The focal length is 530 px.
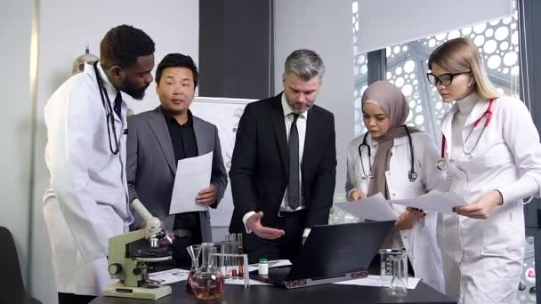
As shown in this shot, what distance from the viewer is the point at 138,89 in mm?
2211

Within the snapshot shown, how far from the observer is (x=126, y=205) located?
2199mm

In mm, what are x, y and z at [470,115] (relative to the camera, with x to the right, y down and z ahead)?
(832, -154, 2227)

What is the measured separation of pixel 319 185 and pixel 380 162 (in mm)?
336

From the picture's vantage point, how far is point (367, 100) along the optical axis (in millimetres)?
2625

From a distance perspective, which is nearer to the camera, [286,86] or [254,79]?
[286,86]

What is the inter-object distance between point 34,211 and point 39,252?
0.30 m

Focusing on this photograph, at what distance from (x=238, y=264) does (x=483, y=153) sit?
107 cm

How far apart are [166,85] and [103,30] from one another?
1.56 metres

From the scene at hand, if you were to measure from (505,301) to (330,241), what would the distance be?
32.8 inches

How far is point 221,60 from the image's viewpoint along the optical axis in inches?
164

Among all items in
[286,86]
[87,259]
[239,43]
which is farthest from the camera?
[239,43]

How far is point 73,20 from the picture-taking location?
13.0 ft

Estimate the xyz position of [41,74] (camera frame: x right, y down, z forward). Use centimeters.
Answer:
(-168, -57, 392)

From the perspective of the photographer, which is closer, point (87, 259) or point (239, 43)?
point (87, 259)

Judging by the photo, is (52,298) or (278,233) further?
(52,298)

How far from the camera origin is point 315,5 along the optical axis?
12.9 feet

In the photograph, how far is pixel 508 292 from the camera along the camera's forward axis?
207cm

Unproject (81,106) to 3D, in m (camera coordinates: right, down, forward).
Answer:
(-0.70, -0.17, 1.97)

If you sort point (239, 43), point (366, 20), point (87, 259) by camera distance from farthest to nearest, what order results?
point (239, 43)
point (366, 20)
point (87, 259)

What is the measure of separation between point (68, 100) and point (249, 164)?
35.1 inches

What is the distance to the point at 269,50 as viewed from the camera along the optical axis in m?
4.36

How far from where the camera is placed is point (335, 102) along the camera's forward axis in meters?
3.69
